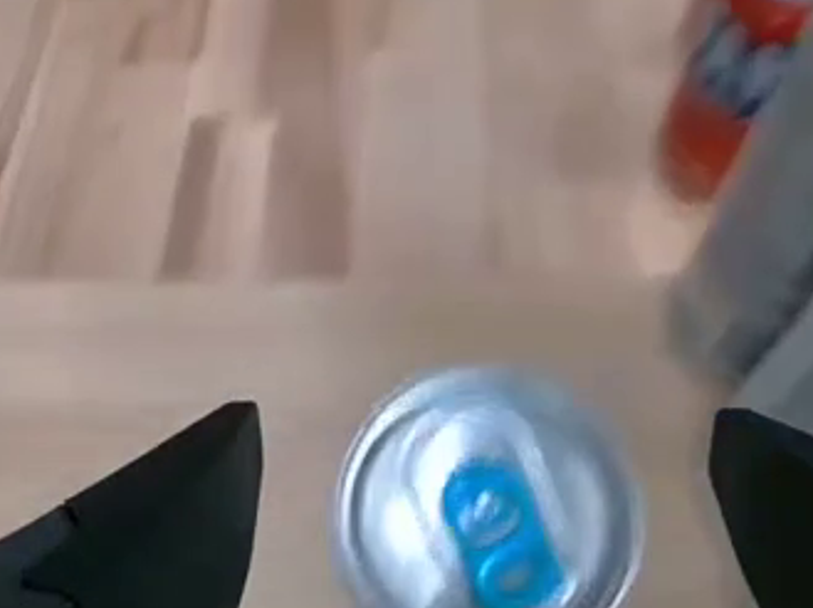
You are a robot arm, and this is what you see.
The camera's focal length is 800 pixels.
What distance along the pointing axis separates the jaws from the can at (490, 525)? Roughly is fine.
About 13 cm, forward only.
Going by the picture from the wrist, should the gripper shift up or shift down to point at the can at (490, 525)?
Camera frame says down.
